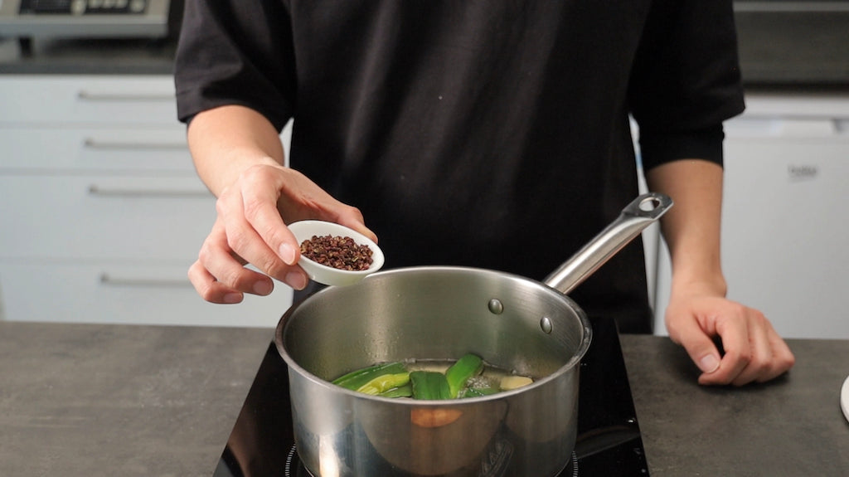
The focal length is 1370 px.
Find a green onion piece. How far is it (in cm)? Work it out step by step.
Location: (368, 374)
Edges: (333, 383), (403, 364)
Size in pixels = sqrt((403 - 333)^2 + (383 - 364)^2) = 73 px
Real size ≈ 5.0 cm
Depth = focal length * real size / size in pixels = 1370 * 5.0 / 73 = 93.8 cm
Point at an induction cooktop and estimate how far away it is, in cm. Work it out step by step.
Location: (590, 451)
Edges: (230, 435), (634, 411)
Size in pixels = sqrt((634 - 230)^2 + (435 - 411)^2) = 405 px
Real size ≈ 27.1 cm
Depth = focal length * real size / size in pixels = 1370 * 27.1 / 405 = 91.7 cm
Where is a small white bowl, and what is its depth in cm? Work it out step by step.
Location: (329, 270)
Edges: (288, 229), (373, 272)
Size in pixels = sqrt((373 - 288)^2 + (272 - 229)^2) = 95 px
Real size ≈ 6.4 cm
Depth = focal length * real size / size in pixels = 1370 * 6.4 / 95 = 92.3 cm
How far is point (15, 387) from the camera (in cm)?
101.5
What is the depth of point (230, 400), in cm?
99.8
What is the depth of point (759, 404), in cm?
99.1
